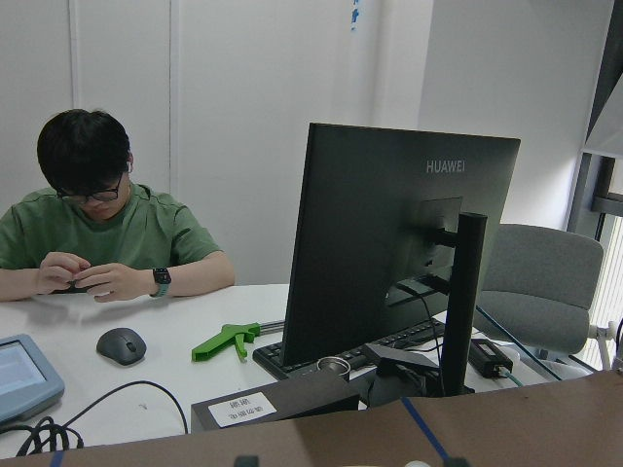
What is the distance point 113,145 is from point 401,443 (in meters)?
0.895

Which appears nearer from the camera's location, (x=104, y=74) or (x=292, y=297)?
(x=292, y=297)

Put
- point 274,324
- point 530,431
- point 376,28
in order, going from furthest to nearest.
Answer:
point 376,28, point 274,324, point 530,431

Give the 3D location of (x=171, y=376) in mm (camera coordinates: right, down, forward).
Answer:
(-245, 251, 783)

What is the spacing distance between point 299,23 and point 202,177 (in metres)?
0.916

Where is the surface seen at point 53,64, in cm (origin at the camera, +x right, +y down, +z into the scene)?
(-113.9, -73.5, 196.7)

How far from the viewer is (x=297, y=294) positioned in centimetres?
56.3

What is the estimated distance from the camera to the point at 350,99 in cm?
208.0

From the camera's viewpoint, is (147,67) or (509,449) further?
(147,67)

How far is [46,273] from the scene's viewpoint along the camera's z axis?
3.042 ft

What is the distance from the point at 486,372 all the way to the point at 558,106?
1.679 metres

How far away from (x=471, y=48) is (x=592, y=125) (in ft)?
2.551

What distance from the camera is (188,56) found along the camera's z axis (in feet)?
7.004

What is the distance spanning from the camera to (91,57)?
2010 mm

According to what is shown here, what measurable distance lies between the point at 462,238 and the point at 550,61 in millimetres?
1744

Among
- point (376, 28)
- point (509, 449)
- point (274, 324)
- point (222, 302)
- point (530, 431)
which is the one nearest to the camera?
point (509, 449)

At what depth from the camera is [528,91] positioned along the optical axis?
1982 millimetres

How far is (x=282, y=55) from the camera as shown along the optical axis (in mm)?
2282

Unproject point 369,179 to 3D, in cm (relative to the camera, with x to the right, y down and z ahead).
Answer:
(7.2, -6.7, 57.5)

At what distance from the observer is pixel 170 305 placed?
3.450ft

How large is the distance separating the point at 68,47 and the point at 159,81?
393mm

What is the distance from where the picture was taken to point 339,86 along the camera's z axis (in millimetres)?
2415

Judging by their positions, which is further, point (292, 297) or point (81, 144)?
point (81, 144)
